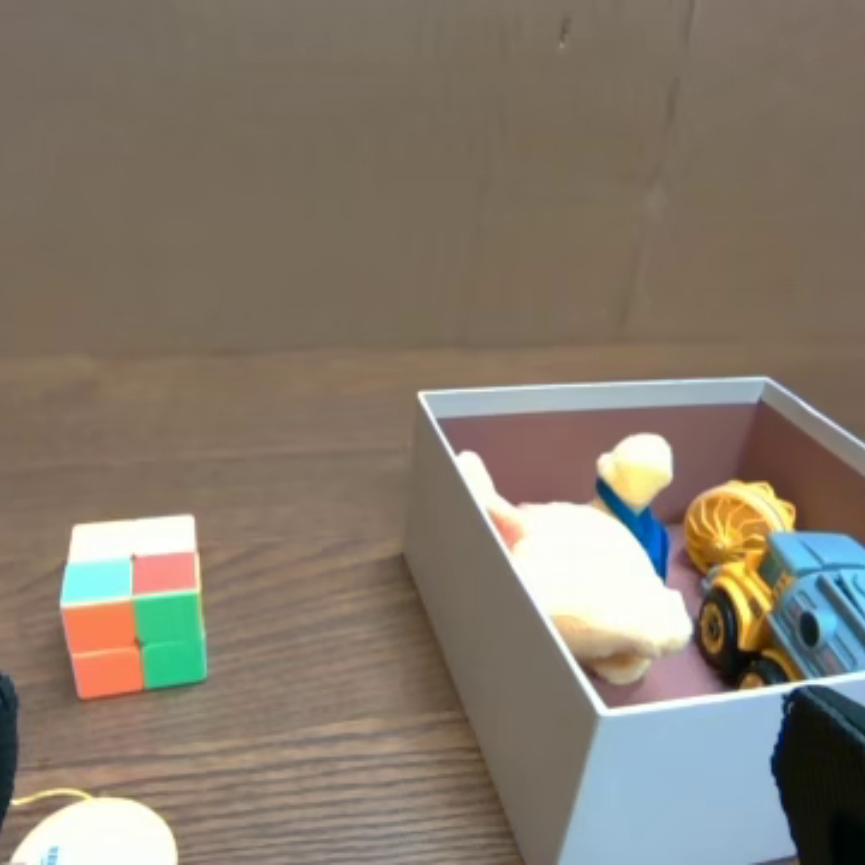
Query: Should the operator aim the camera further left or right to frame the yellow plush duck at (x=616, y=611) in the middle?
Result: right
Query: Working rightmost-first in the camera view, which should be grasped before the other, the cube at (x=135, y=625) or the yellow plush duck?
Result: the yellow plush duck
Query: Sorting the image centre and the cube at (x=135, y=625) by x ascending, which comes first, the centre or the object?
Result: the object
